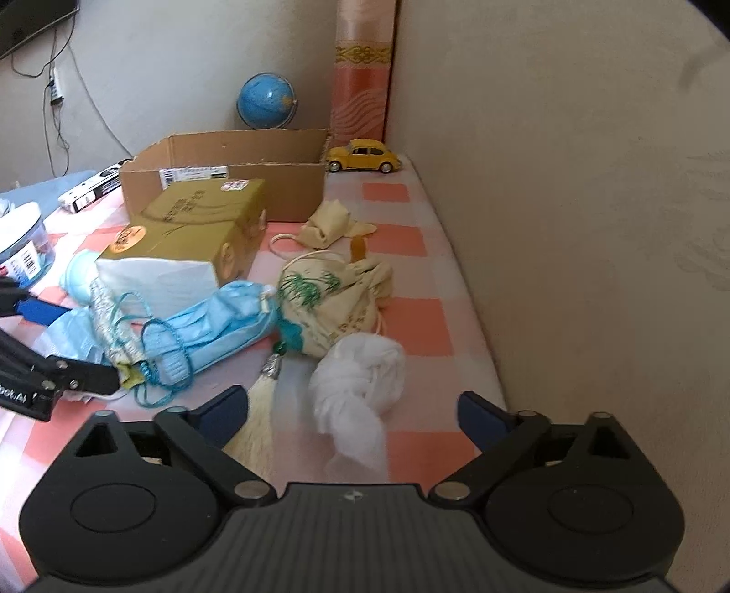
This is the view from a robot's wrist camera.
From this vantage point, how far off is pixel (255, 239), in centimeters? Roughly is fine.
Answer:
27 centimeters
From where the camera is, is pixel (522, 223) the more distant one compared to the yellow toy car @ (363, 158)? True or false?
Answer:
false
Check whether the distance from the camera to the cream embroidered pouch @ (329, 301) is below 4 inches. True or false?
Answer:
false
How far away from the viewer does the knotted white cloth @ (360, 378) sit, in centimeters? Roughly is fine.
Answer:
16 centimeters
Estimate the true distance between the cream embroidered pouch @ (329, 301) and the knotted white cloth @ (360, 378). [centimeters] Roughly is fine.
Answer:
6 centimeters
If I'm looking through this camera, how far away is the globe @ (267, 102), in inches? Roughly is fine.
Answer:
37 inches
